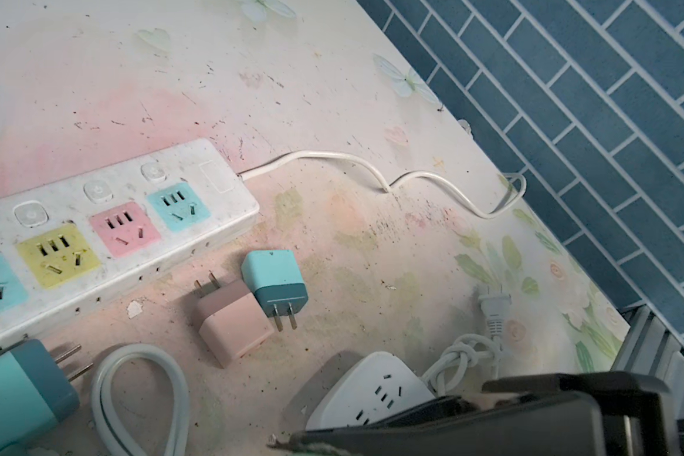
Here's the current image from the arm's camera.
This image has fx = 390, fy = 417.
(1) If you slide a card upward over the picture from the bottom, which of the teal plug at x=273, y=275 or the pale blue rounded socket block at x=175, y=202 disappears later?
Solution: The pale blue rounded socket block.
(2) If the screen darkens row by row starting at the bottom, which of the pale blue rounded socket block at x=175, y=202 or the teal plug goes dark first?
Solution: The teal plug.
